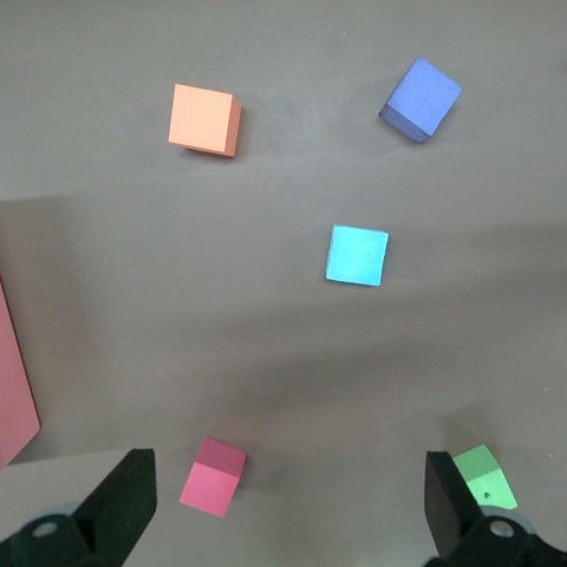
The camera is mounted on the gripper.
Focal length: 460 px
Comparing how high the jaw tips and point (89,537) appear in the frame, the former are higher.
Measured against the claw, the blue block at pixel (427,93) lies right.
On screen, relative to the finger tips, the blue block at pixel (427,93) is higher.
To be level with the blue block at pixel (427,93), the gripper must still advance 33 centimetres.
